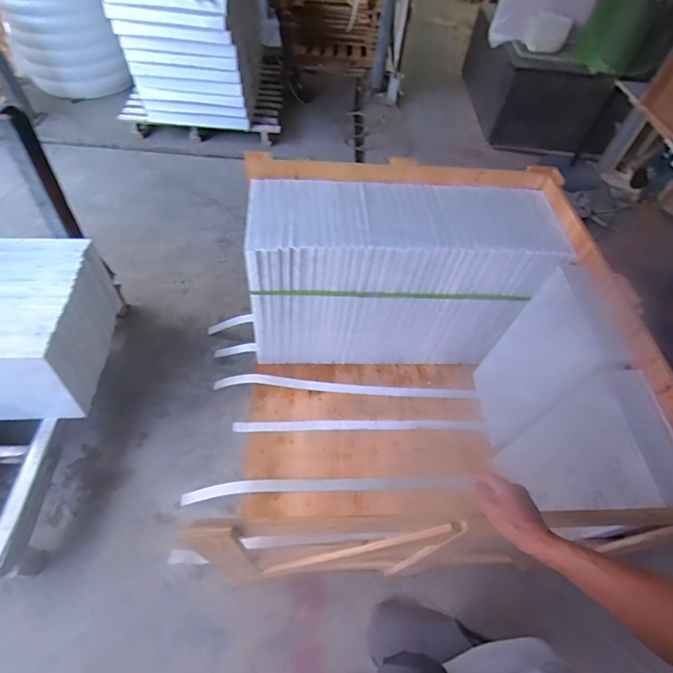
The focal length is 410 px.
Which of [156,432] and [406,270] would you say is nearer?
[406,270]

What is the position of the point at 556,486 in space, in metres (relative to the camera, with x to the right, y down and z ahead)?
(0.579, 0.395, 1.067)

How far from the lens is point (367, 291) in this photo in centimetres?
127.5

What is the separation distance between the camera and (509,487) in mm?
595

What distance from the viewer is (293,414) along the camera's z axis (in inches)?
58.57

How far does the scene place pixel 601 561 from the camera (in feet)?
1.59

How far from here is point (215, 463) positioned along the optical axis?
57.97 inches

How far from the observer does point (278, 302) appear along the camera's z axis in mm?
1300

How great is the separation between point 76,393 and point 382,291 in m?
1.04

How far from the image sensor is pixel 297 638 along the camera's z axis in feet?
3.93

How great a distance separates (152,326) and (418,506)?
134.4 cm

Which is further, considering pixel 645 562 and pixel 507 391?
pixel 645 562

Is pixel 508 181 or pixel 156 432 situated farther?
pixel 156 432

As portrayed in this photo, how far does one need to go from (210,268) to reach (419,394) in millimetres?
1255

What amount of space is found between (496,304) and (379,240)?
50.5 cm

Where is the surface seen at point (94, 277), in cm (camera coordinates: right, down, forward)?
(-84.5, -20.6, 141.9)

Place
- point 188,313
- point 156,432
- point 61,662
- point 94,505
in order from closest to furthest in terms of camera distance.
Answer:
point 61,662
point 94,505
point 156,432
point 188,313

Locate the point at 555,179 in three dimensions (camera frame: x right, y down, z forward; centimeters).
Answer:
(72.4, -51.9, 134.4)

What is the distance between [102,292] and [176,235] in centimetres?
84.6

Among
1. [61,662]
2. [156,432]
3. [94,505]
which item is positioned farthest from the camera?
[156,432]

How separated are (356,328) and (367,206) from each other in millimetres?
432

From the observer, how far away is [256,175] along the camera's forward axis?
1285mm

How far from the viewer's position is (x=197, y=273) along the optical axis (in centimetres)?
206.3
